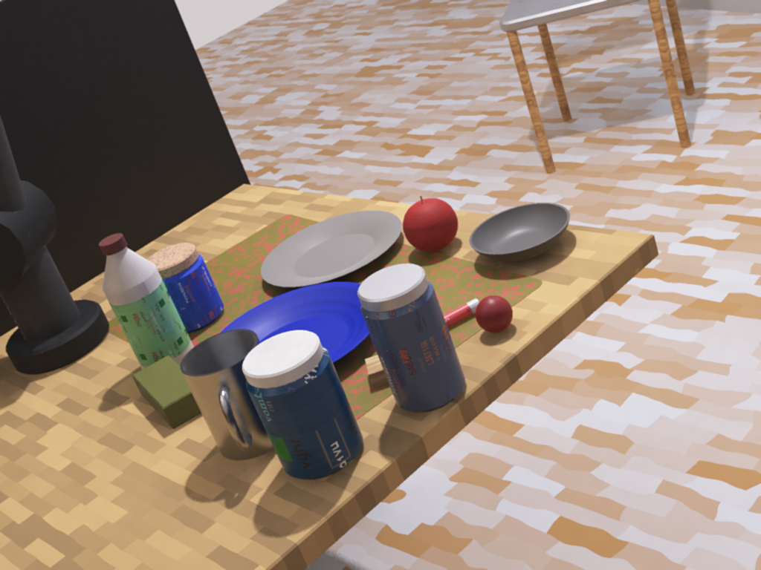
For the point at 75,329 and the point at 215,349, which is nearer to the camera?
the point at 215,349

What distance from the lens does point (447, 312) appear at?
128.7 cm

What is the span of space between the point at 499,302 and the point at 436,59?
3554 millimetres

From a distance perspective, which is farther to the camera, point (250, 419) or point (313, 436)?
point (250, 419)

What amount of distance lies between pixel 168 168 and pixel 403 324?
844mm

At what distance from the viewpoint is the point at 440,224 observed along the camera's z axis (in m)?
1.398

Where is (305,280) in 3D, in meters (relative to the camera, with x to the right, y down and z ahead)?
(-0.096, -0.005, 1.457)

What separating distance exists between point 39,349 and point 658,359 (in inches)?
50.57

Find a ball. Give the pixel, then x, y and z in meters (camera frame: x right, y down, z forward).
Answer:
(493,314), at (0.118, 0.031, 1.189)

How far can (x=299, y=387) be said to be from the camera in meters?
1.034

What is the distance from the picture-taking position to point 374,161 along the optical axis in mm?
3817

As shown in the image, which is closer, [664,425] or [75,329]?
[75,329]

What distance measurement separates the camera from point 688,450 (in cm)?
201.4

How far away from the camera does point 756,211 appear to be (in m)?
2.679

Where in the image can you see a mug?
(227, 393)

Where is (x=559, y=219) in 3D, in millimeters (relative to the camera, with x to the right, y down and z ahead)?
(214, -78, 1361)

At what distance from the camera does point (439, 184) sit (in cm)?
345.6

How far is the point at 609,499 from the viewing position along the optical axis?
6.462 feet

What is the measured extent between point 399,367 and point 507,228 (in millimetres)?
362
